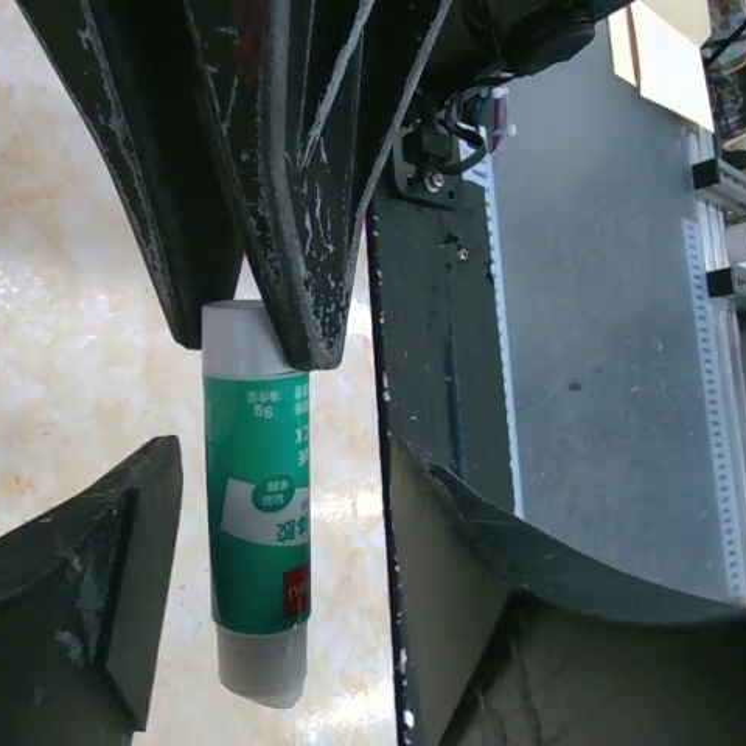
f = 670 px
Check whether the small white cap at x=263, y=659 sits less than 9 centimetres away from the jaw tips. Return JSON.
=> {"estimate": true}
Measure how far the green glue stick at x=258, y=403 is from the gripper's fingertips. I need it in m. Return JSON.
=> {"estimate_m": 0.039}
